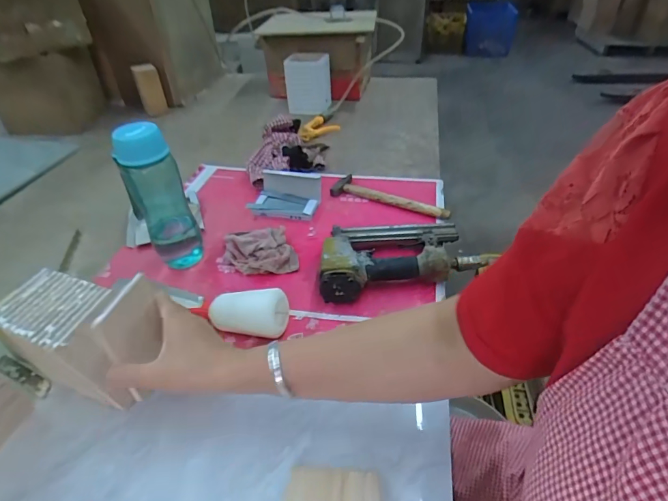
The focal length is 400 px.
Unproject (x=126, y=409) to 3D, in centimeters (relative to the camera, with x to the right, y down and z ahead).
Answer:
(-23.3, 17.8, 45.1)

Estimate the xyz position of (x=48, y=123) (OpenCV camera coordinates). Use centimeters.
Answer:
(-82.4, -36.7, 116.5)

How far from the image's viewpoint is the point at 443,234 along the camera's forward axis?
26.24 inches

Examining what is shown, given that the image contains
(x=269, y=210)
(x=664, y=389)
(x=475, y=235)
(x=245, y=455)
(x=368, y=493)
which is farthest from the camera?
(x=475, y=235)

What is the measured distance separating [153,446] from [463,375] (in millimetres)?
331

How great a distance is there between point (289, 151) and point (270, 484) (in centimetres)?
65.9

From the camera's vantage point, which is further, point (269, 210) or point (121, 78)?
point (121, 78)

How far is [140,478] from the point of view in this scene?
1.324ft

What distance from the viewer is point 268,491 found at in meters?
0.39

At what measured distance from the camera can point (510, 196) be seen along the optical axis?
210.6 centimetres

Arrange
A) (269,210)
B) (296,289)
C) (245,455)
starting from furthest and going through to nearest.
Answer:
1. (269,210)
2. (296,289)
3. (245,455)

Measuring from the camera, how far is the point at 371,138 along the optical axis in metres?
1.07

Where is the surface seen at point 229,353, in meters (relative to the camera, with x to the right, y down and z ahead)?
(-0.106, 0.105, 0.407)

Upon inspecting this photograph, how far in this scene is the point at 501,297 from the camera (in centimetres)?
27.5

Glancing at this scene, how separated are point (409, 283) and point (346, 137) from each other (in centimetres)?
59.7

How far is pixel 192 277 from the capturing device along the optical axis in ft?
2.19

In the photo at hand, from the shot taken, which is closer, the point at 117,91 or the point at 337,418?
the point at 337,418

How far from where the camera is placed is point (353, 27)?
48.25 inches

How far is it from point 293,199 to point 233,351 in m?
0.45

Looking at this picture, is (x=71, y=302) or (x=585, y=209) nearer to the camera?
(x=585, y=209)

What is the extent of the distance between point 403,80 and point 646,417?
1.36 metres

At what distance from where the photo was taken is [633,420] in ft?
0.61

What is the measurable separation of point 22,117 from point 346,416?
1.25 metres
